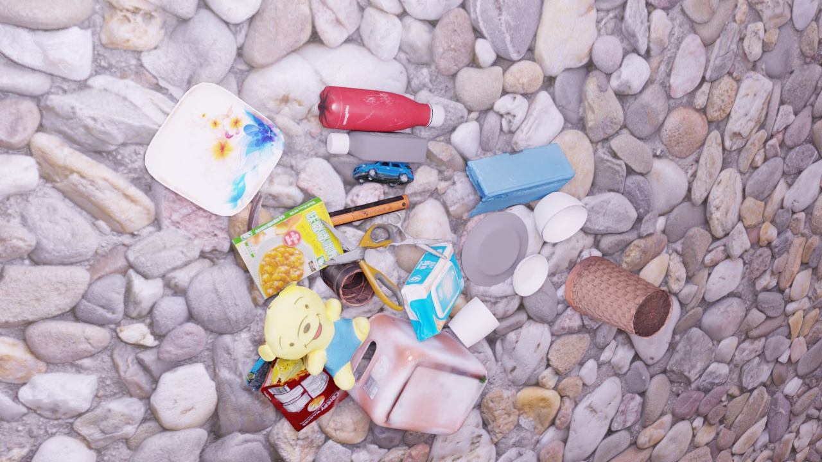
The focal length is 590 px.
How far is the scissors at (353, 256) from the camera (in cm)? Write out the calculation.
Edges: (389, 225), (389, 307)
Physical size across the line of sight ~ 15.0 cm
Size in pixels = 307 - 225 = 82 px
Depth = focal length * physical size / size in pixels = 590 * 15.0 / 82 = 107.9 cm
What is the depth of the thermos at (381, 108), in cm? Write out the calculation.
Edges: (317, 106), (444, 116)
Physical size across the line of sight ~ 23.1 cm
Size in pixels = sqrt((444 - 317)**2 + (116 - 106)**2) = 127 px
Depth = focal length * physical size / size in pixels = 590 * 23.1 / 127 = 107.3 cm
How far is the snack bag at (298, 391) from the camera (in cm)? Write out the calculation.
Edges: (275, 360), (324, 414)
Physical size across the line of sight ~ 14.4 cm
Size in pixels = sqrt((324 - 275)**2 + (414 - 360)**2) = 73 px
Depth = focal length * physical size / size in pixels = 590 * 14.4 / 73 = 116.4 cm
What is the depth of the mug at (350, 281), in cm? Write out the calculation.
Edges: (336, 264), (359, 306)
Physical size across the line of sight ~ 9.1 cm
Size in pixels = sqrt((359 - 336)**2 + (306 - 264)**2) = 48 px
Depth = focal length * physical size / size in pixels = 590 * 9.1 / 48 = 111.9 cm
